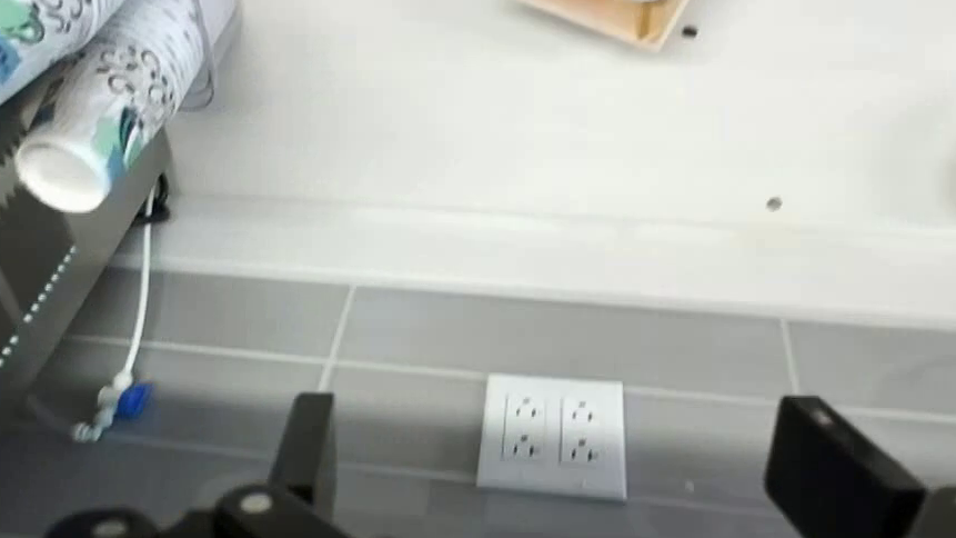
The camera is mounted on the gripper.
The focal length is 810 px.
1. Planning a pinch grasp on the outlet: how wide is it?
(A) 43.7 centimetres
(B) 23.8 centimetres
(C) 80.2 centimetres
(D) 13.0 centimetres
D
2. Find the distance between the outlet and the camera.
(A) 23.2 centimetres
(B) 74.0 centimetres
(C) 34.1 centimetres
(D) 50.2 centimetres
B
